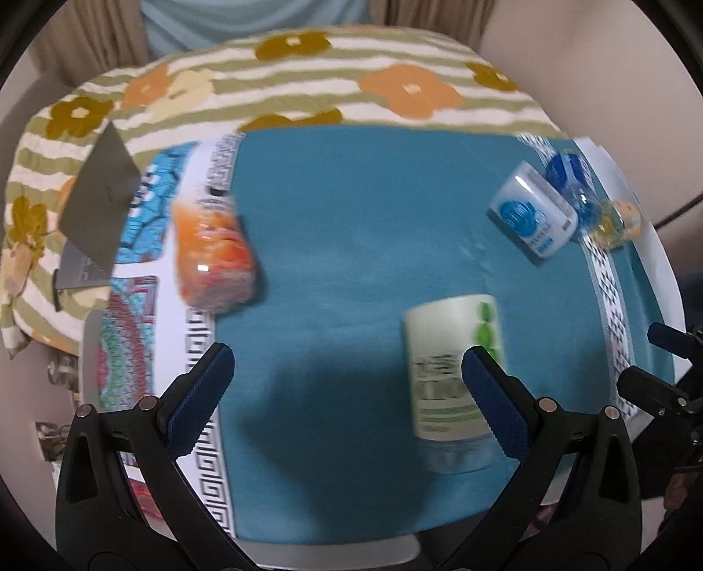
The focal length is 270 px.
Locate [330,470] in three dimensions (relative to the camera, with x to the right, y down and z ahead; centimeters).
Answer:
(-1.4, 14.8, 15.9)

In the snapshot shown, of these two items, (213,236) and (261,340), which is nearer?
(213,236)

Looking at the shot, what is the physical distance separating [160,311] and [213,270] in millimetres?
100

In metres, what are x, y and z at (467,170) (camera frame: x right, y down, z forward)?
(0.131, -0.110, 0.267)

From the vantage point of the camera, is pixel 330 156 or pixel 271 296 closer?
pixel 271 296

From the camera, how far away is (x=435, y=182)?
0.26 metres

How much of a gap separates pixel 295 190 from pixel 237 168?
0.08 metres

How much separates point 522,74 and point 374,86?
29.77 inches

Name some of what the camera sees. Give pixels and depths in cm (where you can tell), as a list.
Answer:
- dark blue cup (571, 184): 20.6 cm
- blue cloth (360, 228): 23.3 cm
- green cup (452, 351): 13.6 cm
- orange cup (213, 259): 15.7 cm
- yellow cup (615, 222)

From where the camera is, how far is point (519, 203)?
19.8cm

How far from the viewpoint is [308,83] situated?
604 mm

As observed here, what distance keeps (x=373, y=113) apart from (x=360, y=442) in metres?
0.63

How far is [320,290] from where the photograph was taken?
21.1 centimetres

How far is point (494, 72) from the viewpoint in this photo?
2.280 feet

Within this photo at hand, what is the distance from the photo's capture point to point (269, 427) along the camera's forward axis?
0.559ft

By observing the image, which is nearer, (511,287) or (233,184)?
(511,287)

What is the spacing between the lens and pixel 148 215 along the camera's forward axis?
233 mm

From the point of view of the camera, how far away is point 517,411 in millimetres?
63
